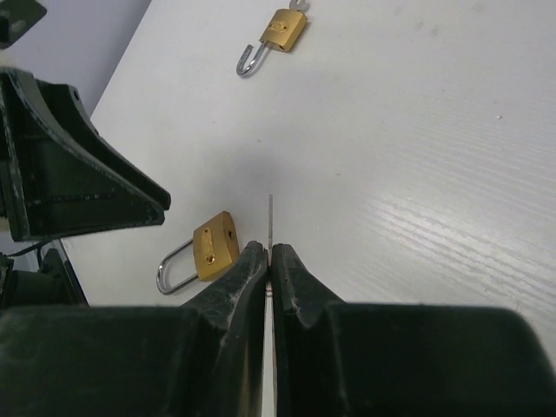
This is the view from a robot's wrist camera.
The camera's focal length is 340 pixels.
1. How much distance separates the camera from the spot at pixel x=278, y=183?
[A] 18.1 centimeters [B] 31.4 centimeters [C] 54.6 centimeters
[B] 31.4 centimeters
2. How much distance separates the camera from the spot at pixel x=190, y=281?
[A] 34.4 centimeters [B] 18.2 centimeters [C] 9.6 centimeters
[A] 34.4 centimeters
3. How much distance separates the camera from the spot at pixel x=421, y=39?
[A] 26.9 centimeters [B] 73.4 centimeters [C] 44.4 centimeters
[A] 26.9 centimeters
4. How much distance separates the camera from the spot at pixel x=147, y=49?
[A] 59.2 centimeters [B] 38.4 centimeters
[A] 59.2 centimeters
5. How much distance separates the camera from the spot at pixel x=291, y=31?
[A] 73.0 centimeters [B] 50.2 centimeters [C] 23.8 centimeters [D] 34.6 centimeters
[D] 34.6 centimeters
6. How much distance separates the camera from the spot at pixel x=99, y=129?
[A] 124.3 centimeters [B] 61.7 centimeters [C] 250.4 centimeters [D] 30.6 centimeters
[B] 61.7 centimeters
